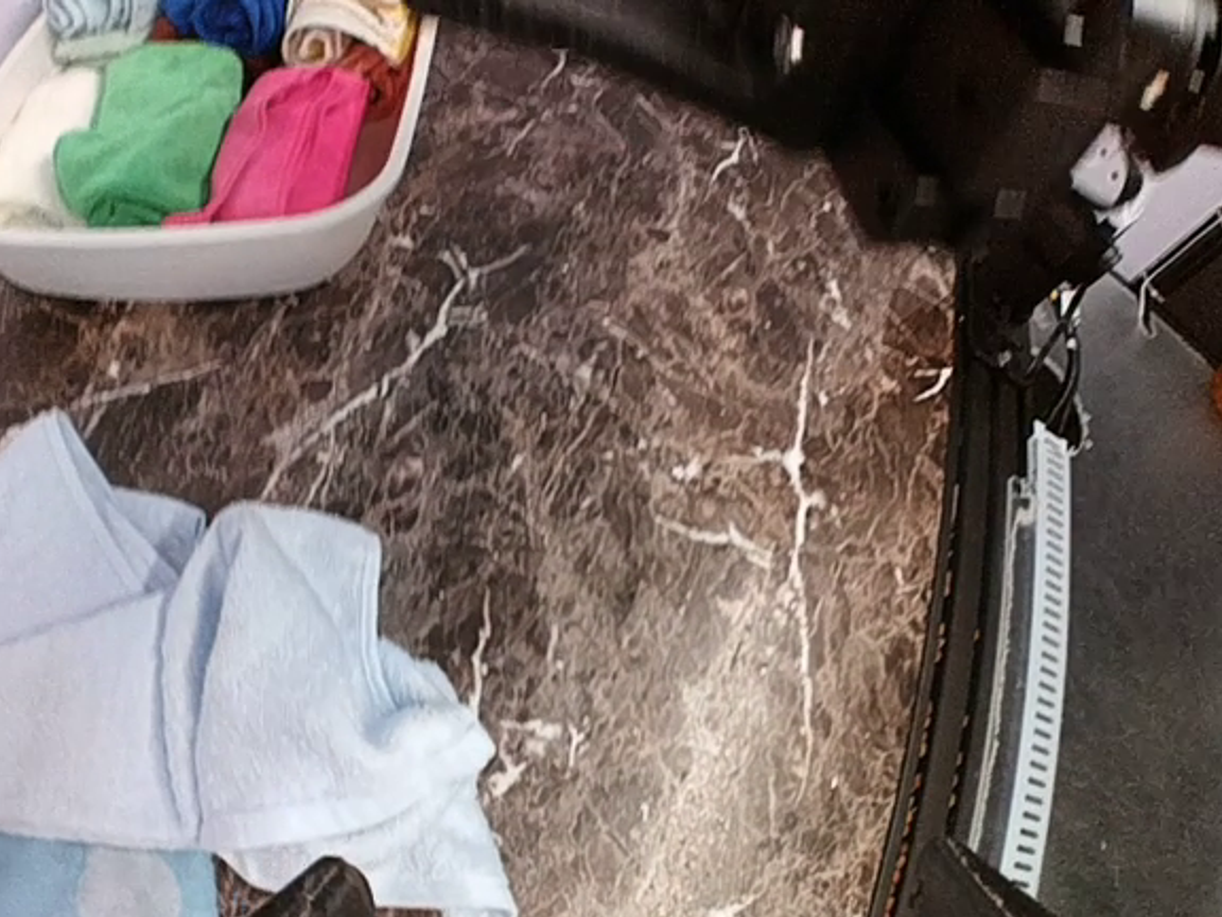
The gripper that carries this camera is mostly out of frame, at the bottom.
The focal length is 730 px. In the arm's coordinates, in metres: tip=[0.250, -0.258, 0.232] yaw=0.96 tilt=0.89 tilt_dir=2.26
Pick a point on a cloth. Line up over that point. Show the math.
Cloth: pixel (128, 170)
Going straight down, the gripper lands at: (480, 848)
Gap right in the picture ≈ -0.215 m
Gap up in the picture ≈ 0.283 m
Picture right, in the arm's axes = (cos(yaw), sin(yaw)) = (cos(0.96), sin(0.96)) = (0.574, 0.819)
Picture up, in the arm's axes = (-sin(yaw), cos(yaw)) = (-0.819, 0.574)
Move = gap right · picture right + gap up · picture up = -0.215 · (0.574, 0.819) + 0.283 · (-0.819, 0.574) = (-0.355, -0.014) m
Target = tip + move = (0.250, -0.258) + (-0.355, -0.014) = (-0.105, -0.272) m
Length of the move = √((-0.355)² + (-0.014)²) = 0.355 m
Already lined up (within 0.02 m)? 0.355 ≥ 0.02, so no
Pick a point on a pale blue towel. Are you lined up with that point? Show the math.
Pale blue towel: pixel (232, 690)
Going straight down, the gripper lands at: (480, 848)
Gap right in the picture ≈ -0.096 m
Gap up in the picture ≈ 0.049 m
Picture right, in the arm's axes = (cos(yaw), sin(yaw)) = (cos(0.96), sin(0.96)) = (0.574, 0.819)
Picture up, in the arm's axes = (-sin(yaw), cos(yaw)) = (-0.819, 0.574)
Move = gap right · picture right + gap up · picture up = -0.096 · (0.574, 0.819) + 0.049 · (-0.819, 0.574) = (-0.095, -0.050) m
Target = tip + move = (0.250, -0.258) + (-0.095, -0.050) = (0.155, -0.308) m
Length of the move = √((-0.095)² + (-0.050)²) = 0.107 m
Lined up (within 0.02 m)? 0.107 ≥ 0.02, so no
